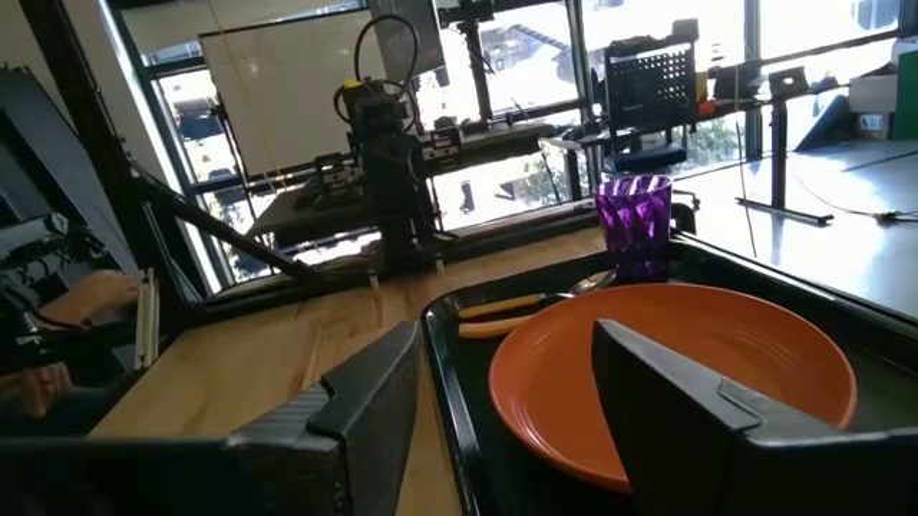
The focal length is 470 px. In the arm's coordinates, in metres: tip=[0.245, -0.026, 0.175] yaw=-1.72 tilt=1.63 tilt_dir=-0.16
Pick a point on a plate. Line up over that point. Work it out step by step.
Plate: at (760, 344)
Spot straight below the gripper: below the picture
Gap right in the picture ~ 0.196 m
Gap up in the picture ~ 0.236 m
Picture right, in the arm's axes = (cos(yaw), sin(yaw)) = (cos(-1.72), sin(-1.72)) = (-0.149, -0.989)
Picture up, in the arm's axes = (-sin(yaw), cos(yaw)) = (0.989, -0.149)
Move = gap right * picture right + gap up * picture up = 0.196 * (-0.149, -0.989) + 0.236 * (0.989, -0.149) = (0.204, -0.229) m
Goal = tip + move = (0.245, -0.026) + (0.204, -0.229) = (0.449, -0.255) m
Length of the move = sqrt(0.204**2 + (-0.229)**2) = 0.307 m
Lined up to begin with (within 0.02 m)? 0.307 >= 0.02, so no
